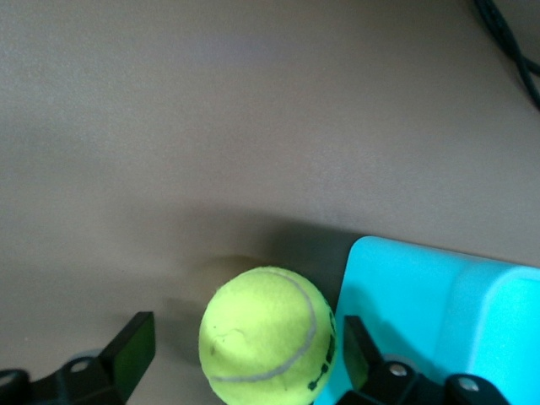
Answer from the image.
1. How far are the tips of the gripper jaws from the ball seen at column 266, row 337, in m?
0.032 m
